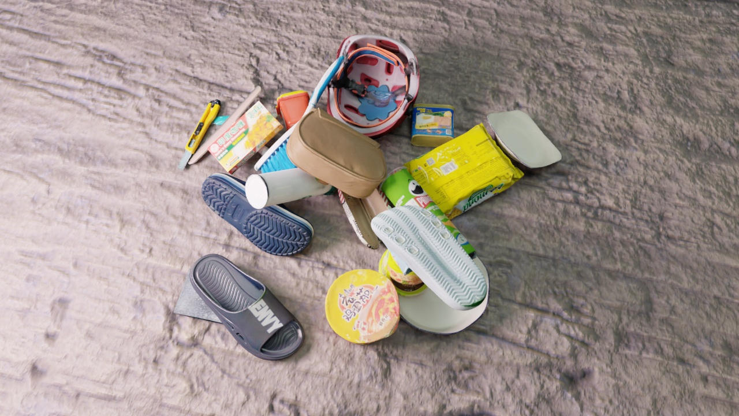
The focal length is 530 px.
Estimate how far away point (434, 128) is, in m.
1.192
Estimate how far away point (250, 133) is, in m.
1.144
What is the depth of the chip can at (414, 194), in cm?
106.7
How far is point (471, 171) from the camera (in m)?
1.115
